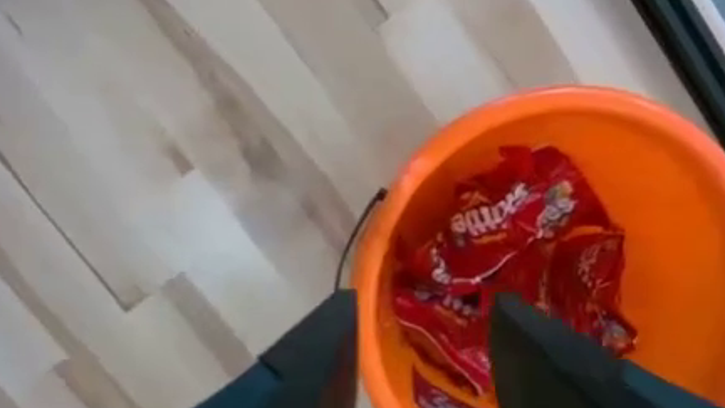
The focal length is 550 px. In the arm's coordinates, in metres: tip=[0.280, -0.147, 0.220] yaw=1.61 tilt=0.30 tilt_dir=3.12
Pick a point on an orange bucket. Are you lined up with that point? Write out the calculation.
Orange bucket: pixel (662, 173)
Where the gripper would land: (399, 244)
Offset right in the image ~ 0.108 m
Offset up in the image ~ 0.035 m
Image right, in the arm's axes = (cos(yaw), sin(yaw)) = (cos(1.61), sin(1.61)) = (-0.039, 0.999)
Image up, in the arm's axes = (-sin(yaw), cos(yaw)) = (-0.999, -0.039)
Move = offset right * image right + offset up * image up = 0.108 * (-0.039, 0.999) + 0.035 * (-0.999, -0.039) = (-0.039, 0.107) m
Goal = tip + move = (0.280, -0.147) + (-0.039, 0.107) = (0.241, -0.040) m
Length of the move = sqrt((-0.039)**2 + 0.107**2) = 0.114 m
Lined up (within 0.02 m)? 0.114 >= 0.02, so no
